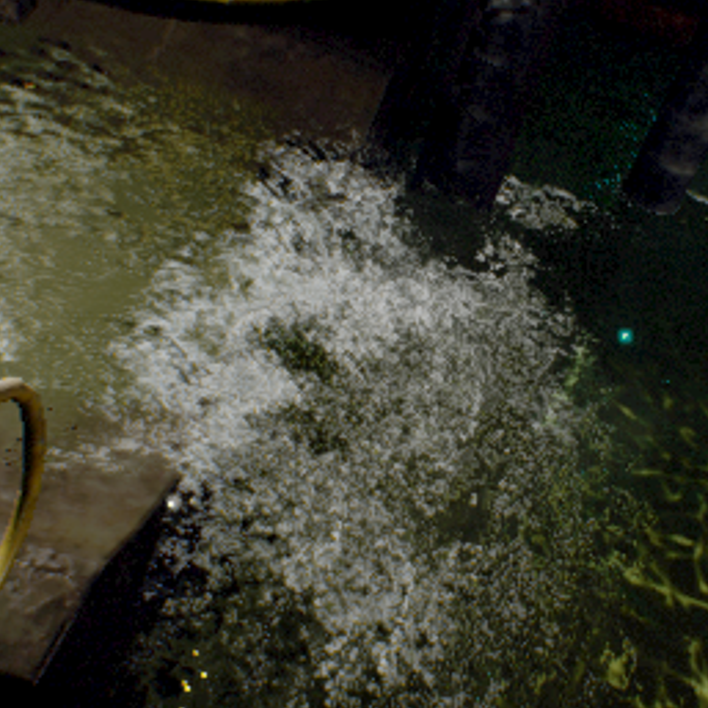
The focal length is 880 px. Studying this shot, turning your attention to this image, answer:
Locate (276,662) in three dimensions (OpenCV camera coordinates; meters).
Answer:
(-0.62, 2.74, 8.17)

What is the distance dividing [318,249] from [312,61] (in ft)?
4.69

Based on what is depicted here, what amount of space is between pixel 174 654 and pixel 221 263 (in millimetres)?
3802

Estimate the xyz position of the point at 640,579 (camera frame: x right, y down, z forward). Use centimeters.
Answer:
(350, 273, 1036)

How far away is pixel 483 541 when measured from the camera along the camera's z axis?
10.1 m

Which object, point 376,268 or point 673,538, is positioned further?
point 376,268

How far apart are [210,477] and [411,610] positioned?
5.40 meters

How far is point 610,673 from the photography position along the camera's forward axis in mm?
9030

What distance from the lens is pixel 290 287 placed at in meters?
5.97

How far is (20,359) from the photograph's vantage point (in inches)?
157

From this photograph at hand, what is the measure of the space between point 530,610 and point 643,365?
530 centimetres

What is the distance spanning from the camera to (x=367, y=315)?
11.7 metres

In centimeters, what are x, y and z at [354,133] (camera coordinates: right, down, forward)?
(3, -147, 589)

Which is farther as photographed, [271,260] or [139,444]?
[271,260]

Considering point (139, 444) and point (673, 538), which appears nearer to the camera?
point (139, 444)

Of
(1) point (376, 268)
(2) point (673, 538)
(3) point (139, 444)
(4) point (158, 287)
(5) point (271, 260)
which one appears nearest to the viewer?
(3) point (139, 444)

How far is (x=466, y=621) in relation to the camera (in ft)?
30.6

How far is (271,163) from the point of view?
18.2 ft

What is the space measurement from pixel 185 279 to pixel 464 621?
18.6 feet

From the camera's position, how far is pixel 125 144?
18.0ft

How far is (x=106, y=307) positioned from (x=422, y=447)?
657 centimetres

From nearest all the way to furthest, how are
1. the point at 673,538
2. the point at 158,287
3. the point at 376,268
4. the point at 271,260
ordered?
the point at 158,287 < the point at 271,260 < the point at 673,538 < the point at 376,268

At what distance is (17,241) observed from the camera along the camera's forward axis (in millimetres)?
4795
